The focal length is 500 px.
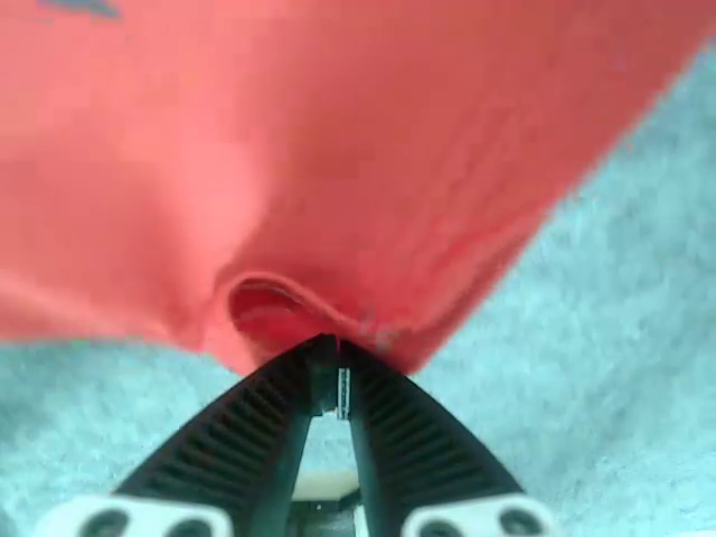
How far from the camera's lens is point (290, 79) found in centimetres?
11.7

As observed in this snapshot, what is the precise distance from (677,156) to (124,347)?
17.3cm

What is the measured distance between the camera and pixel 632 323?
0.181 m

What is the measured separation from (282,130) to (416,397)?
0.230 feet

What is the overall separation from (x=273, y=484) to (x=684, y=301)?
6.14 inches

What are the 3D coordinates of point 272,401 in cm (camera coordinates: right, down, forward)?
(-2.0, 2.8, 10.7)

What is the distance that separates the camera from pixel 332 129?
0.122 metres

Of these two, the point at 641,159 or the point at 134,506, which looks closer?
the point at 134,506

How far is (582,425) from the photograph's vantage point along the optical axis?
0.228m

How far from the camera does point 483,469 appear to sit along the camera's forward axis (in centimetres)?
8.7

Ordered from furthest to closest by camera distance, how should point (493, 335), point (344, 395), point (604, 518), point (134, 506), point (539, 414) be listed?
point (604, 518) → point (539, 414) → point (493, 335) → point (344, 395) → point (134, 506)

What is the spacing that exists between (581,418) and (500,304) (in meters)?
0.094

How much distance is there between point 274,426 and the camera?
9.9cm

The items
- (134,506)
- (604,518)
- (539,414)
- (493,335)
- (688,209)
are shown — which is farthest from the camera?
(604,518)

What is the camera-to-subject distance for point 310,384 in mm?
119

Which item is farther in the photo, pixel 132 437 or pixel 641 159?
pixel 132 437

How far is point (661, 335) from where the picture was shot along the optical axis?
189mm

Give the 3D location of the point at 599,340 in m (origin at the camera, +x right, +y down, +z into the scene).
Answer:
(0.085, 0.026, 0.186)

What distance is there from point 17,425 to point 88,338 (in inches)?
2.38

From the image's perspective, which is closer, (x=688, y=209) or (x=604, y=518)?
(x=688, y=209)

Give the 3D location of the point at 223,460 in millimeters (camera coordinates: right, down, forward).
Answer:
(-25, 34, 89)

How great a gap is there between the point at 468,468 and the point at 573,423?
15.9 cm

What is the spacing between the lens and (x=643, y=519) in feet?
0.935
